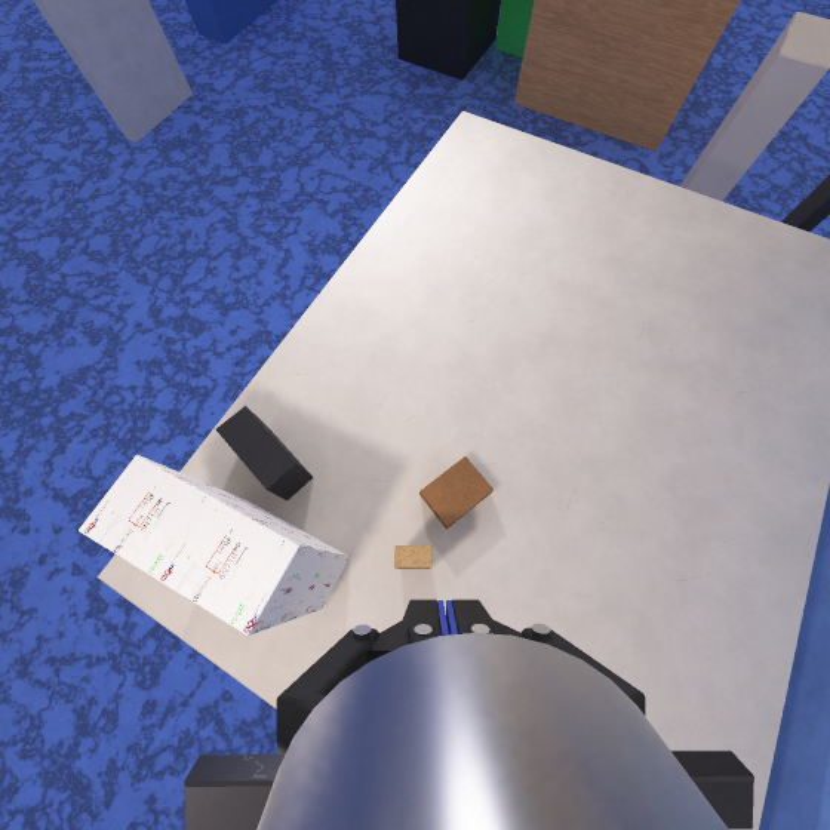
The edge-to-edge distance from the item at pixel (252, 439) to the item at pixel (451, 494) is 14.8 centimetres.
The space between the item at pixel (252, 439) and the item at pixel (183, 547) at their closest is 2.4 centimetres.
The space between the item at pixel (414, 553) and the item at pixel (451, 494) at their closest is 3.5 centimetres.
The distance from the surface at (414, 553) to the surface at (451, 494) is 13.5 centimetres.
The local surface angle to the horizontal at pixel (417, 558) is 0°.
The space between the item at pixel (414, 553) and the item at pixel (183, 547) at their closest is 6.5 centimetres.
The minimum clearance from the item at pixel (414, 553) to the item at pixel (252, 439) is 15.5 centimetres.
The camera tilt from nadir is 21°.
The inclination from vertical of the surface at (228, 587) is 90°.
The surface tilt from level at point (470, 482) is 0°.
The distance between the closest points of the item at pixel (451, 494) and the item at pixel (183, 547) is 11.9 centimetres.
